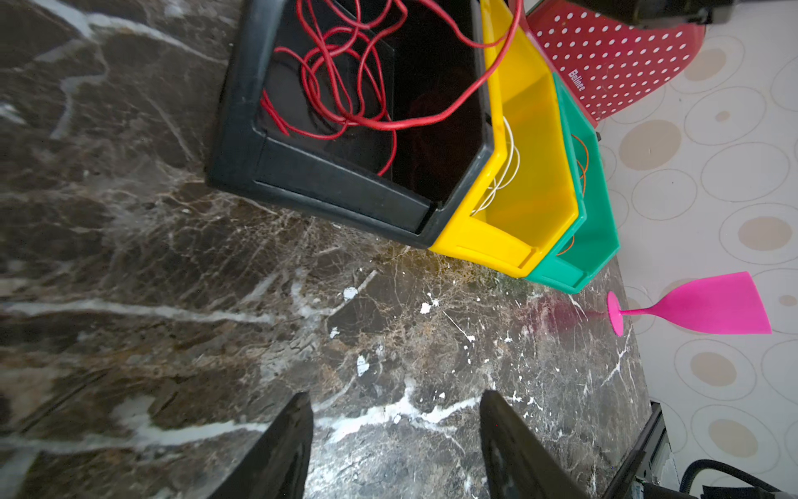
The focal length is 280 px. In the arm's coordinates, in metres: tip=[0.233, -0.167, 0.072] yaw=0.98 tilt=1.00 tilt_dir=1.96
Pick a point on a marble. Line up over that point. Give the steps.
Marble: at (189, 304)
Where the gripper would land: (313, 387)
Gap right in the picture ≈ -0.058 m
Gap up in the picture ≈ 0.035 m
Picture right, in the arm's axes = (cos(yaw), sin(yaw)) = (cos(0.98), sin(0.98)) = (0.557, 0.830)
Picture up, in the arm's axes = (-sin(yaw), cos(yaw)) = (-0.830, 0.557)
Move = gap right · picture right + gap up · picture up = -0.058 · (0.557, 0.830) + 0.035 · (-0.830, 0.557) = (-0.061, -0.029) m
New position = tip + move = (0.233, -0.167) + (-0.061, -0.029) = (0.172, -0.196) m
Distance to move = √((-0.061)² + (-0.029)²) = 0.068 m
Lined up already (within 0.02 m)? 0.068 ≥ 0.02, so no
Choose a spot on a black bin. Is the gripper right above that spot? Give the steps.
Black bin: at (311, 175)
Where the gripper would land: (313, 387)
Gap right in the picture ≈ -0.027 m
Gap up in the picture ≈ 0.085 m
Picture right, in the arm's axes = (cos(yaw), sin(yaw)) = (cos(0.98), sin(0.98)) = (0.557, 0.830)
Picture up, in the arm's axes = (-sin(yaw), cos(yaw)) = (-0.830, 0.557)
Move = gap right · picture right + gap up · picture up = -0.027 · (0.557, 0.830) + 0.085 · (-0.830, 0.557) = (-0.086, 0.025) m
New position = tip + move = (0.233, -0.167) + (-0.086, 0.025) = (0.147, -0.142) m
Distance to move = √((-0.086)² + 0.025²) = 0.090 m
Lined up (within 0.02 m)? 0.090 ≥ 0.02, so no
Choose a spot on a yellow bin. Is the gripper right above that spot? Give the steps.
Yellow bin: at (519, 206)
Where the gripper would land: (313, 387)
Gap right in the picture ≈ 0.165 m
Gap up in the picture ≈ 0.129 m
Picture right, in the arm's axes = (cos(yaw), sin(yaw)) = (cos(0.98), sin(0.98)) = (0.557, 0.830)
Picture up, in the arm's axes = (-sin(yaw), cos(yaw)) = (-0.830, 0.557)
Move = gap right · picture right + gap up · picture up = 0.165 · (0.557, 0.830) + 0.129 · (-0.830, 0.557) = (-0.015, 0.209) m
New position = tip + move = (0.233, -0.167) + (-0.015, 0.209) = (0.218, 0.042) m
Distance to move = √((-0.015)² + 0.209²) = 0.210 m
Lined up (within 0.02 m)? 0.210 ≥ 0.02, so no
